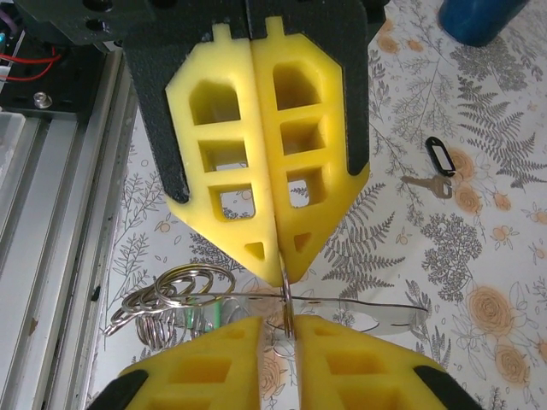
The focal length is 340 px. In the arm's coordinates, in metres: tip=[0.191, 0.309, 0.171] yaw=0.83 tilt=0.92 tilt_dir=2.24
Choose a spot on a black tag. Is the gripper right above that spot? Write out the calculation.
Black tag: at (438, 153)
Going straight down, the gripper lands at: (233, 356)
Error right in the picture ≈ 0.202 m
Error up in the picture ≈ 0.190 m
Picture right, in the arm's axes = (cos(yaw), sin(yaw)) = (cos(0.83), sin(0.83)) = (0.675, 0.738)
Picture up, in the arm's axes = (-sin(yaw), cos(yaw)) = (-0.738, 0.675)
Move = error right × picture right + error up × picture up = 0.202 × (0.675, 0.738) + 0.190 × (-0.738, 0.675) = (-0.004, 0.277) m
New position = tip + move = (0.191, 0.309) + (-0.004, 0.277) = (0.187, 0.586) m
Length of the move = √((-0.004)² + 0.277²) = 0.277 m
Lined up (within 0.02 m)? 0.277 ≥ 0.02, so no
